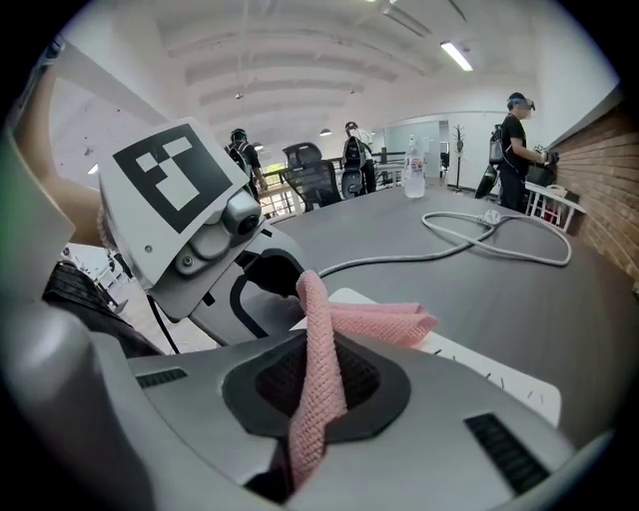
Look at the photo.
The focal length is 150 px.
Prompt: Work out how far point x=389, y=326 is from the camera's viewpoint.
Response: 10.7 centimeters

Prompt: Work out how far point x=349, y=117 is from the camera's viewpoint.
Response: 396.9 centimeters

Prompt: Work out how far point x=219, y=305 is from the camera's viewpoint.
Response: 8.5 centimeters

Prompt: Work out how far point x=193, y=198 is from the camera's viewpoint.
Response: 6.7 centimeters

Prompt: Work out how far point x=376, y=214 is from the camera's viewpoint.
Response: 40.3 centimeters

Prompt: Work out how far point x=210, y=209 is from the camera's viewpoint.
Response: 7.7 centimeters

